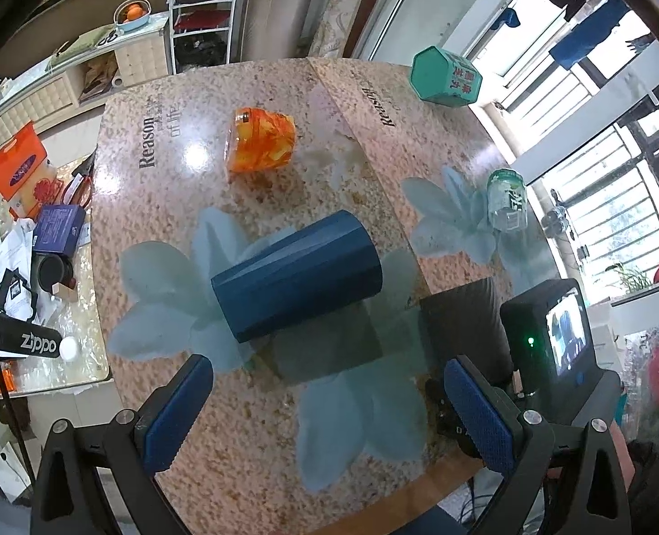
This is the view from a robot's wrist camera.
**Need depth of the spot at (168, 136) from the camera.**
The z-distance from the camera to the spot at (168, 136) is 25.7 centimeters.

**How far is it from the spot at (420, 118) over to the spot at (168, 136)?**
The real-world distance between the spot at (420, 118) and the spot at (168, 136) is approximately 36.1 centimeters.

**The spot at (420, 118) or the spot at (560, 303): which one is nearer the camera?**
Of the spot at (420, 118) and the spot at (560, 303), nearest the camera position is the spot at (560, 303).

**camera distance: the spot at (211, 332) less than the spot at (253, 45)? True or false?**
true

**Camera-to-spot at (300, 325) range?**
The estimated depth of the spot at (300, 325) from the camera is 23.7 centimeters.

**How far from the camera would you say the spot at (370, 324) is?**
The scene depth at the spot at (370, 324) is 25.4 centimeters.

